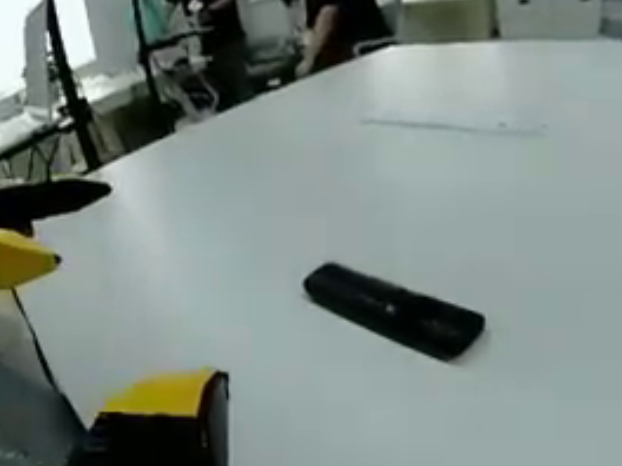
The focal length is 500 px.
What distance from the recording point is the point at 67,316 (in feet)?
1.503

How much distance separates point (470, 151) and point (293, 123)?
0.379 meters

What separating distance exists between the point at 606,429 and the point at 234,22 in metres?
2.745

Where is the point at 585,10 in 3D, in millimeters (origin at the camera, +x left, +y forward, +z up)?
(-1365, 2038, 1118)

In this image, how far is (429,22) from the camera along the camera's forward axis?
9.742 ft

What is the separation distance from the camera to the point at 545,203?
41.2cm

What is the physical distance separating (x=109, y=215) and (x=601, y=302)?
0.624 m

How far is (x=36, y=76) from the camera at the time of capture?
3.014ft

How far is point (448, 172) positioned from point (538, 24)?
2365 mm

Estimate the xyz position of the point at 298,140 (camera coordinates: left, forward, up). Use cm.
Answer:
(2.2, 76.5, 14.3)

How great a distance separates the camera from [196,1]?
239.9cm

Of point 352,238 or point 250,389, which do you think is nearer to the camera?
point 250,389

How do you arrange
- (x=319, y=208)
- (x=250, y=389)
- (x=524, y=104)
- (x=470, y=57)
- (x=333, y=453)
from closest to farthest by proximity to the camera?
1. (x=333, y=453)
2. (x=250, y=389)
3. (x=319, y=208)
4. (x=524, y=104)
5. (x=470, y=57)

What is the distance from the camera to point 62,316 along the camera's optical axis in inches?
18.10

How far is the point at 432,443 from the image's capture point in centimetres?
24.5

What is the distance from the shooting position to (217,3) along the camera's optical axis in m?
2.447

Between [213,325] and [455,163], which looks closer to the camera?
[213,325]
